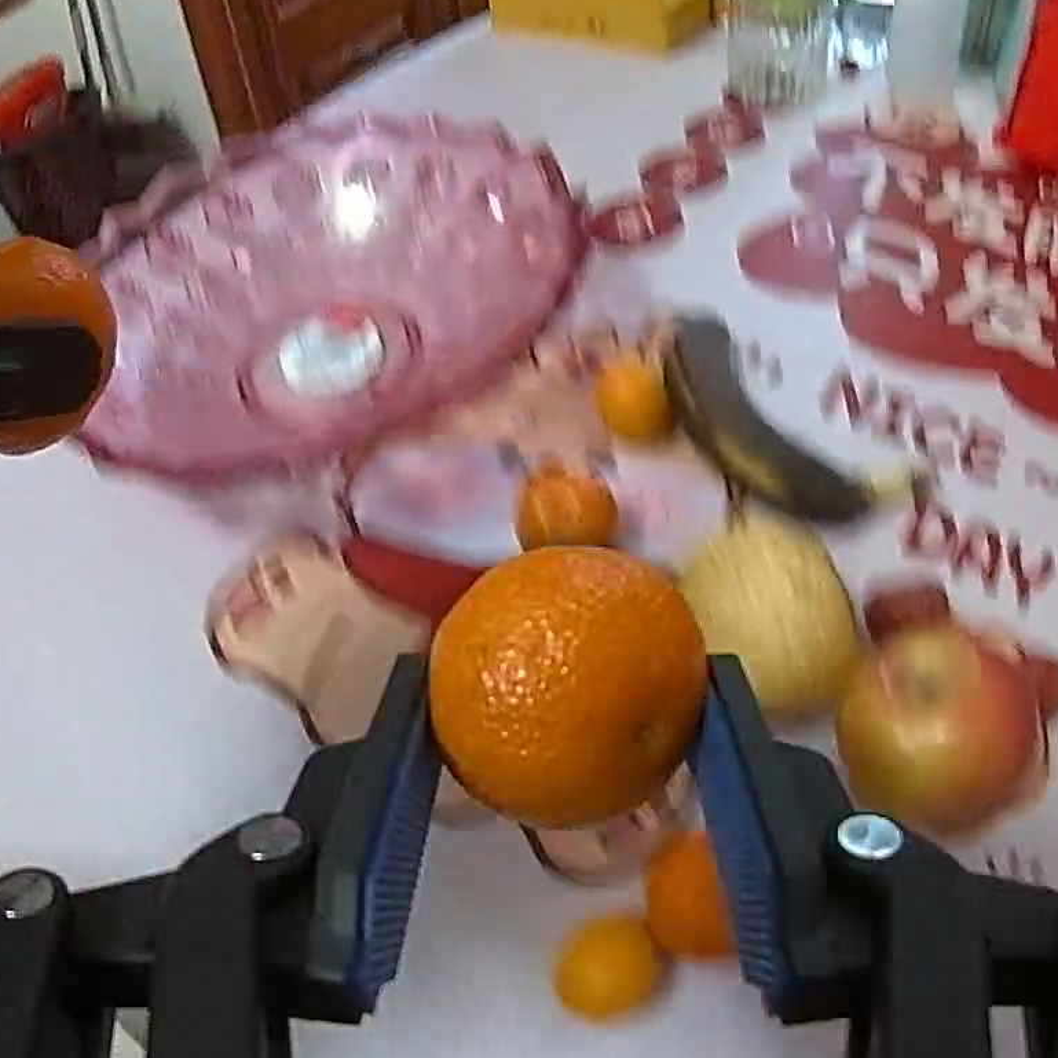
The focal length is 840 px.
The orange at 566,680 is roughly 3.6 cm across.
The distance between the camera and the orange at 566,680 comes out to 10.0 cm.
